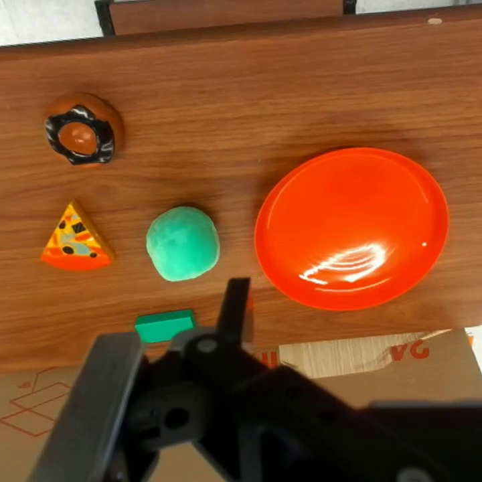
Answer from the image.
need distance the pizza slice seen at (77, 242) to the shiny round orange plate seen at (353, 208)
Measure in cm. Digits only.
25.6

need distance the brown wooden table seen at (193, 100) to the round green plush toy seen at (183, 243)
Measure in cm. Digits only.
11.7

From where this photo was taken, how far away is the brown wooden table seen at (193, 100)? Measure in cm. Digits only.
39.6

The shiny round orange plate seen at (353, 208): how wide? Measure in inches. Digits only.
7.2

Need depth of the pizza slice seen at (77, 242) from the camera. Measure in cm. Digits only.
44.7

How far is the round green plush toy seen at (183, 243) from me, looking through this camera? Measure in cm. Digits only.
41.0

